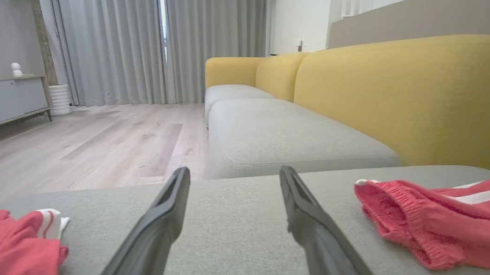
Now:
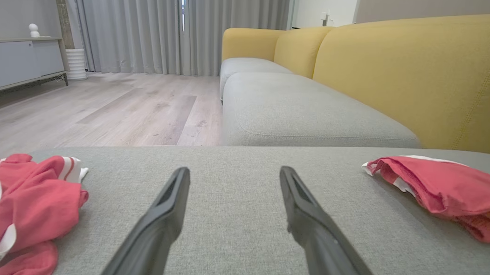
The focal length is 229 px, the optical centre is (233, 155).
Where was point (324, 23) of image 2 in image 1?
[299, 48]
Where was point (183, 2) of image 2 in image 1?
[165, 35]
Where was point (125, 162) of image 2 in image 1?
[108, 207]
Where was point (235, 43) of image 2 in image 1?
[217, 71]
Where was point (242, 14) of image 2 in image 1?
[222, 43]
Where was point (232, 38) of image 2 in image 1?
[215, 67]
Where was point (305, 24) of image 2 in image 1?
[282, 51]
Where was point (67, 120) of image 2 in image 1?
[51, 157]
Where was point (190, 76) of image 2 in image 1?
[176, 104]
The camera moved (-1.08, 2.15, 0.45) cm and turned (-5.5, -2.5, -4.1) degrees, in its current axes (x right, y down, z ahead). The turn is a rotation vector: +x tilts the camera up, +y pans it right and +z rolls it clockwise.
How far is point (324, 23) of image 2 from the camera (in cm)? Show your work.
Same point in image 1: (299, 48)
Lens distortion: small
With the camera's turn undone = (299, 48) rotated by (5.5, 2.5, 4.1) degrees = (323, 24)
Parallax in x = 323 - 324 = -1 px, too small to triangulate
Estimated depth: about 208.6 cm
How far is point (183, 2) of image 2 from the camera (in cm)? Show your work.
Same point in image 1: (165, 35)
Lens distortion: small
With the camera's turn undone = (165, 35) rotated by (5.5, 2.5, 4.1) degrees = (182, 2)
Parallax in x = 182 - 183 = -1 px, too small to triangulate
Estimated depth: about 309.5 cm
